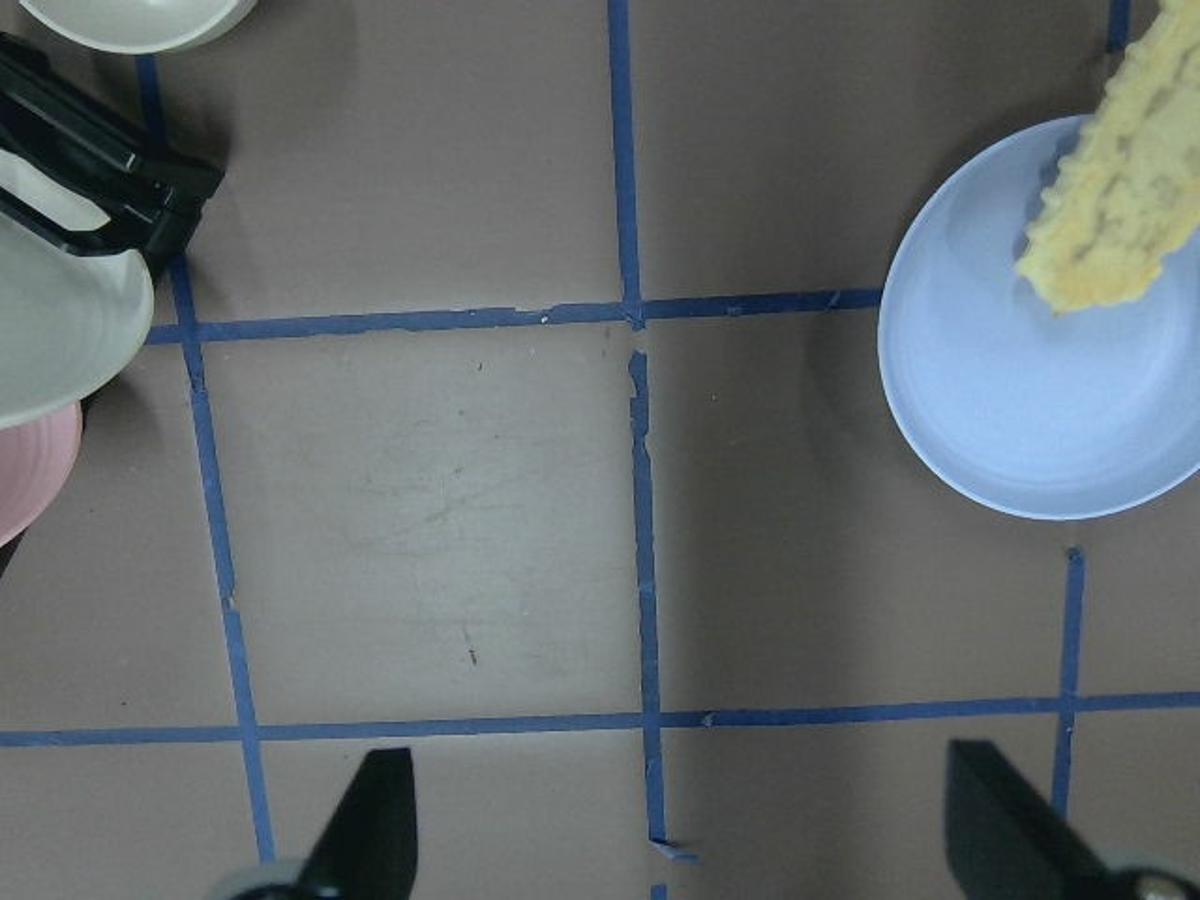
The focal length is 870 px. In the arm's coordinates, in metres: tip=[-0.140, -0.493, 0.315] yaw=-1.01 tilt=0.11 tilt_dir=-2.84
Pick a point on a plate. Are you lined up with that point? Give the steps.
Plate: at (1050, 420)
Going straight down, the gripper lands at: (645, 433)
Gap right in the picture ≈ 0.215 m
Gap up in the picture ≈ 0.006 m
Picture right, in the arm's axes = (cos(yaw), sin(yaw)) = (cos(-1.01), sin(-1.01)) = (0.532, -0.847)
Picture up, in the arm's axes = (-sin(yaw), cos(yaw)) = (0.847, 0.532)
Move = gap right × picture right + gap up × picture up = 0.215 × (0.532, -0.847) + 0.006 × (0.847, 0.532) = (0.119, -0.179) m
Target = tip + move = (-0.140, -0.493) + (0.119, -0.179) = (-0.021, -0.672) m
Length of the move = √(0.119² + (-0.179)²) = 0.215 m
Lined up (within 0.02 m)? 0.215 ≥ 0.02, so no
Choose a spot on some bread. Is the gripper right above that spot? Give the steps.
Bread: at (1124, 188)
Going straight down, the gripper lands at: (645, 433)
Gap right in the picture ≈ 0.219 m
Gap up in the picture ≈ 0.122 m
Picture right, in the arm's axes = (cos(yaw), sin(yaw)) = (cos(-1.01), sin(-1.01)) = (0.532, -0.847)
Picture up, in the arm's axes = (-sin(yaw), cos(yaw)) = (0.847, 0.532)
Move = gap right × picture right + gap up × picture up = 0.219 × (0.532, -0.847) + 0.122 × (0.847, 0.532) = (0.220, -0.121) m
Target = tip + move = (-0.140, -0.493) + (0.220, -0.121) = (0.080, -0.614) m
Length of the move = √(0.220² + (-0.121)²) = 0.251 m
Lined up (within 0.02 m)? 0.251 ≥ 0.02, so no
